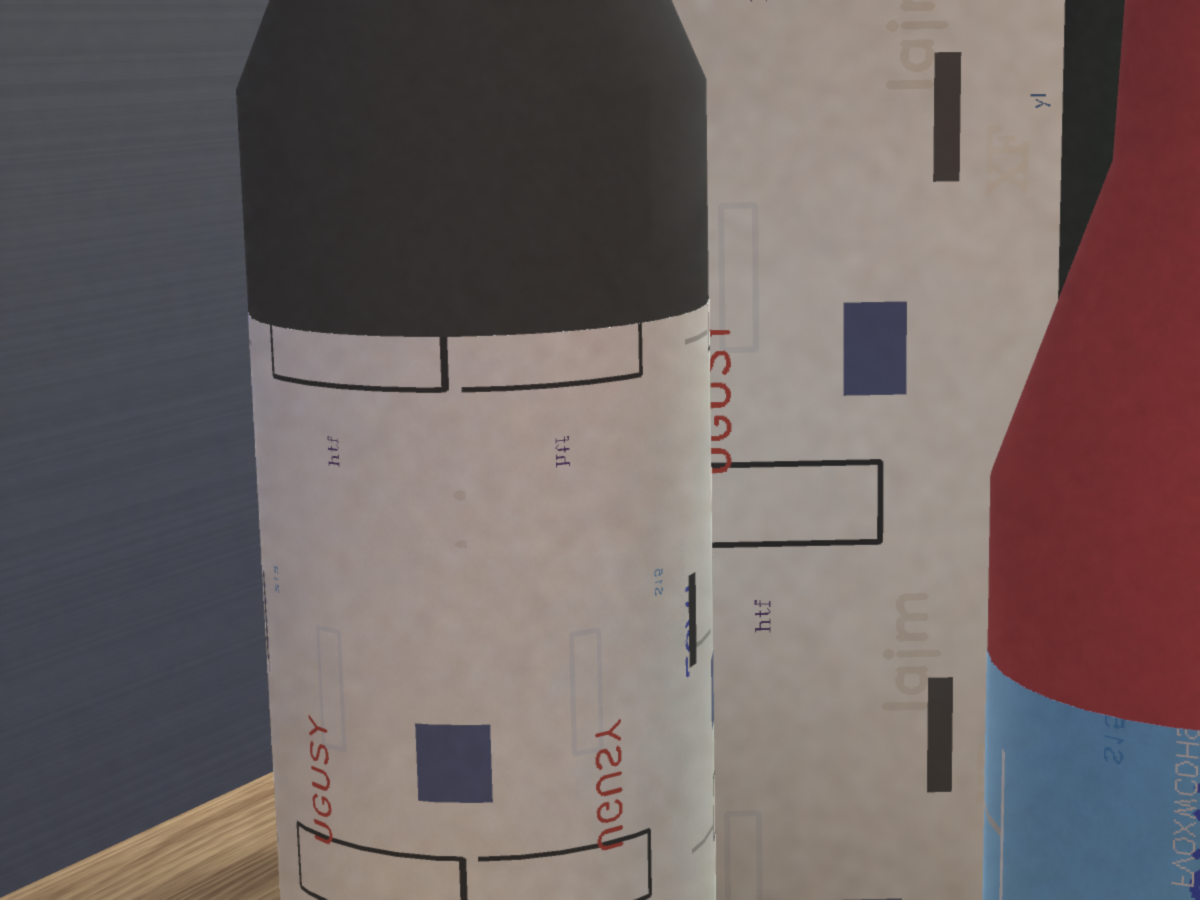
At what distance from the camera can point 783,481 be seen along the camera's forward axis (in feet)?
1.424

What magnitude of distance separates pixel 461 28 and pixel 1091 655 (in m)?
0.130

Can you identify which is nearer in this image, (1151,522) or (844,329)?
(1151,522)

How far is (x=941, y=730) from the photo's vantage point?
0.445m

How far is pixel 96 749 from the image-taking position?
805mm

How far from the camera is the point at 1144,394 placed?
23.5cm

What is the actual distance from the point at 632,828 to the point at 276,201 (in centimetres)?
11.3

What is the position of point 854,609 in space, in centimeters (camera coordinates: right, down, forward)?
(5.4, 3.4, 44.0)

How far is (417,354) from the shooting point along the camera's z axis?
1.009 ft

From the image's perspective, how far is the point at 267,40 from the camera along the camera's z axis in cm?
31.9

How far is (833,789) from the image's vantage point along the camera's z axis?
0.448 meters

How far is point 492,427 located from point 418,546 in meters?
0.022

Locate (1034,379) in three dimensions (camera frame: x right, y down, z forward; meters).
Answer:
(0.053, -0.009, 0.253)

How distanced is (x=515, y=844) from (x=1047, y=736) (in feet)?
0.343

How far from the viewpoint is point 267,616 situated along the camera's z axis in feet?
1.120

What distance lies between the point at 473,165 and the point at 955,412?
0.534 ft

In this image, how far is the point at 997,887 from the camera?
26.2cm

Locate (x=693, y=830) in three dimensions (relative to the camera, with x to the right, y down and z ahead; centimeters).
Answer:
(1.6, 6.3, 34.3)

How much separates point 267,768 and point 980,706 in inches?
20.03

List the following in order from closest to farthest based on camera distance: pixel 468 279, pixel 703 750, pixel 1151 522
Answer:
pixel 1151 522 → pixel 468 279 → pixel 703 750

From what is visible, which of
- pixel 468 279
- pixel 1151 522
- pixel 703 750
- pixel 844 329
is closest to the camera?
pixel 1151 522

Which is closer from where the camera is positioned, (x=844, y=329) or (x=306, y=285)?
(x=306, y=285)
